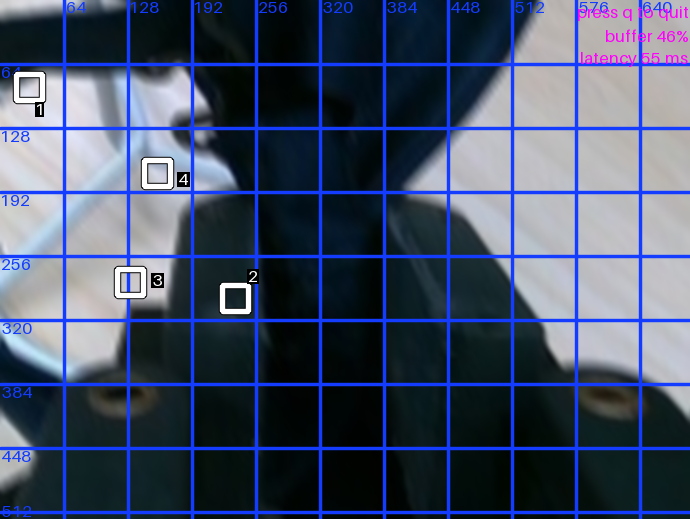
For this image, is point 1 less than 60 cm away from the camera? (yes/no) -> Yes
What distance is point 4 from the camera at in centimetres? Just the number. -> 28
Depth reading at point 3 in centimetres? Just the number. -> 26
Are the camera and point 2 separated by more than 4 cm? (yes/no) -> Yes
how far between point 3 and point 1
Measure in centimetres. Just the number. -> 8
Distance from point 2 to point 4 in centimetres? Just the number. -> 21
